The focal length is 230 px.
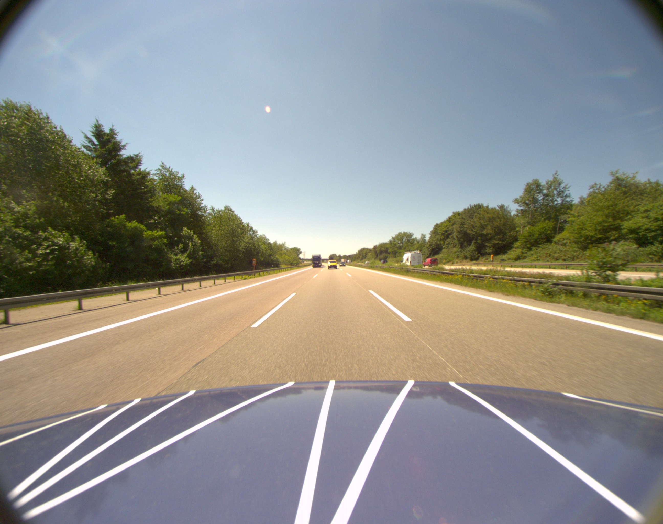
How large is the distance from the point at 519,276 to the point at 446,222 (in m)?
67.0

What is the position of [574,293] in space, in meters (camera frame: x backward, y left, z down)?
(-7.73, -8.04, 0.97)

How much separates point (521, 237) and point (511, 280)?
123ft

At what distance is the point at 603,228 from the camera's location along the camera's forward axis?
28.0m

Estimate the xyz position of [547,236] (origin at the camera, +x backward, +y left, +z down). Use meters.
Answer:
(-35.11, -32.35, -4.25)

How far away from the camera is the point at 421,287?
13.4m

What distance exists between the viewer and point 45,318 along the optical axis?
8047 millimetres

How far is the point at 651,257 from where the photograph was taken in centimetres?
2222

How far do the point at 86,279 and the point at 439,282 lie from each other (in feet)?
74.4

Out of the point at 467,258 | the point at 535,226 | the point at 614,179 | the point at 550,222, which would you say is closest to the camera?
the point at 614,179

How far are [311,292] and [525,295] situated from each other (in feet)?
31.4

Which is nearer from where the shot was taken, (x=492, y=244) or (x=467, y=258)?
(x=492, y=244)

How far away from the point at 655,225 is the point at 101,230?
48887mm

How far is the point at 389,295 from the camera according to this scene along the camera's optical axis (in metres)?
10.6

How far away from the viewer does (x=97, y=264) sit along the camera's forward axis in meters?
15.1

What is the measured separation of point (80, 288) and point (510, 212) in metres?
60.3

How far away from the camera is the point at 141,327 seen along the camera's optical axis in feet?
21.4

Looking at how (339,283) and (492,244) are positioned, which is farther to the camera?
(492,244)

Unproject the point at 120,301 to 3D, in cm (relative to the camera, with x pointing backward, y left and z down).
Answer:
(-1161, 1057, 183)

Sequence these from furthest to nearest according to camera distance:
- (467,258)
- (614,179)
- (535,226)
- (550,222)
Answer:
1. (467,258)
2. (535,226)
3. (550,222)
4. (614,179)

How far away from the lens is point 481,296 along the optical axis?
31.5ft

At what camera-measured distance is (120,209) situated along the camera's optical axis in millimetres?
21485
